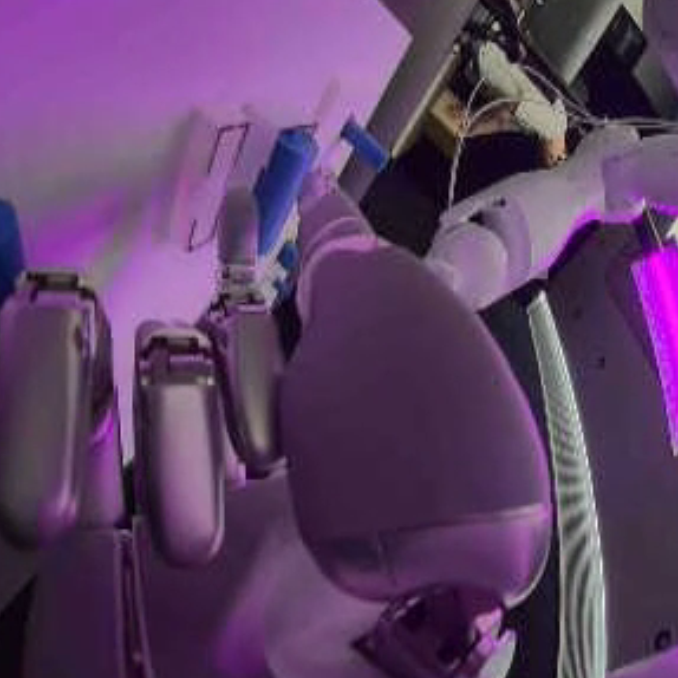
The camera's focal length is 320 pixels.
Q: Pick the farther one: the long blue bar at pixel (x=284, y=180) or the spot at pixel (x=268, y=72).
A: the long blue bar at pixel (x=284, y=180)
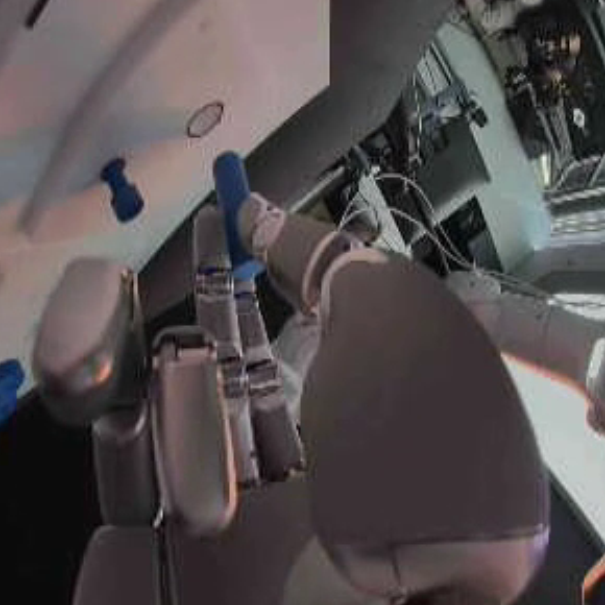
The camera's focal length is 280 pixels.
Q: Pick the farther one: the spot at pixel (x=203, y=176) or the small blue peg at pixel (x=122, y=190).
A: the spot at pixel (x=203, y=176)
